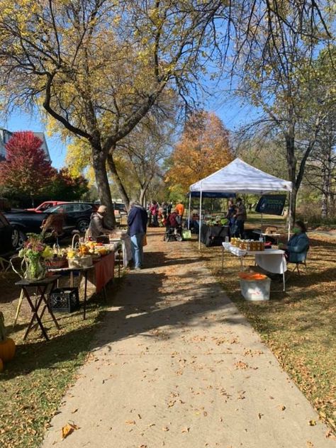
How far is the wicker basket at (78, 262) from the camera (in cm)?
571.9
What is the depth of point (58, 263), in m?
5.742
